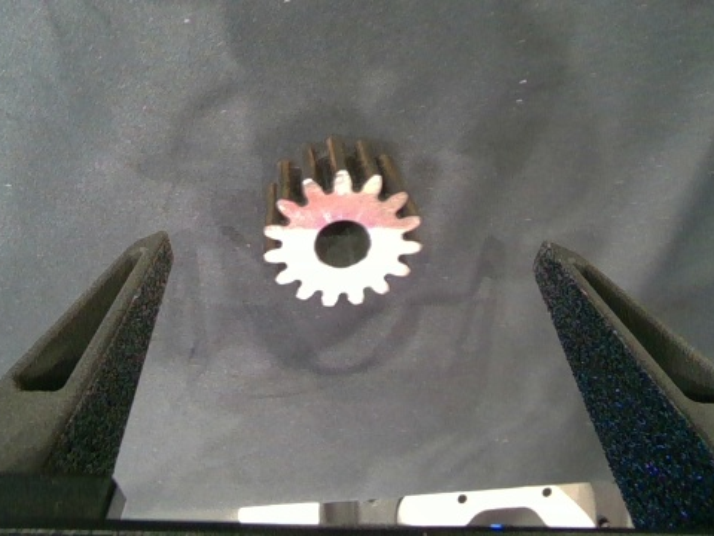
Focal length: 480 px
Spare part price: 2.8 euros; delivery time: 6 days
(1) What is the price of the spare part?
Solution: 2.8 euros
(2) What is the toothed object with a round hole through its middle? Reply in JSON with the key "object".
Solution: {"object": "gear"}
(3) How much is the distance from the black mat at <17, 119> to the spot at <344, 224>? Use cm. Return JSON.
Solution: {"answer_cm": 9.1}
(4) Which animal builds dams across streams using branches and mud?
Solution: The beaver builds dams across streams.
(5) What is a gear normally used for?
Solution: It is used to pass turning motion and force from one part of a machine to another.
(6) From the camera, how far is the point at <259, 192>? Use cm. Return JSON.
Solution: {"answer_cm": 14.1}
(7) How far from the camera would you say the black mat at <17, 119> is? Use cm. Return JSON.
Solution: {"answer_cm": 11.9}
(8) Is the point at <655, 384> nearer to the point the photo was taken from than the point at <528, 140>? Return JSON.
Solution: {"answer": true}
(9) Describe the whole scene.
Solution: A small toothed gear with a round central hole sits on a dark grey, smudged surface. Two dark, textured gripper fingers reach in from the left and right, and part of a pale metallic object with small holes shows along the bottom edge.
